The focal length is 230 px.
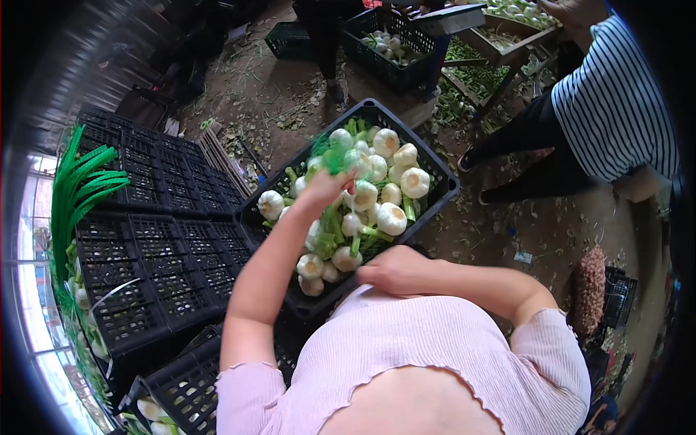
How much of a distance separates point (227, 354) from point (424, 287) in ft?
0.927

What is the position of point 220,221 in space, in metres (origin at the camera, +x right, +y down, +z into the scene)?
(-0.657, -0.021, 1.058)

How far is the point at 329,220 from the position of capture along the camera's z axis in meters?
0.439

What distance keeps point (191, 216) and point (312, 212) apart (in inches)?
32.54

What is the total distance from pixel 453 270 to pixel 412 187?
18.7 cm

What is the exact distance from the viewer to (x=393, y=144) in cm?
46.3

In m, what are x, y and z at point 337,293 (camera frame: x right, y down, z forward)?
(-0.015, 0.143, 0.454)

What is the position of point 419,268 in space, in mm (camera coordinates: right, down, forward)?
(105, 61, 301)

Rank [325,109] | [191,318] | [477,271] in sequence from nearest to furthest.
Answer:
[477,271], [191,318], [325,109]

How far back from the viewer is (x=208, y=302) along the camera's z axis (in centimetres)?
62.6

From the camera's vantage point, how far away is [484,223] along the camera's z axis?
1.266 metres

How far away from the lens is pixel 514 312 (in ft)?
0.799

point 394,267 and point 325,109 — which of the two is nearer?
point 394,267

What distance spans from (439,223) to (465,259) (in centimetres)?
30.3

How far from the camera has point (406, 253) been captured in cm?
32.8

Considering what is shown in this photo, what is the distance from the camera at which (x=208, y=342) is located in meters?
0.338

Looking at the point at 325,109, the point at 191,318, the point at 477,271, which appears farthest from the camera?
the point at 325,109

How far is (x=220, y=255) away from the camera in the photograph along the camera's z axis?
2.880ft

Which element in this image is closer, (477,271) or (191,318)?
(477,271)

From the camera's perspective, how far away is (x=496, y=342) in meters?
0.182

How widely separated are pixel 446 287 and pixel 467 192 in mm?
1253

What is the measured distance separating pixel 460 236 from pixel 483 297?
117.2 centimetres

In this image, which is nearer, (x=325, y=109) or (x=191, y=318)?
(x=191, y=318)
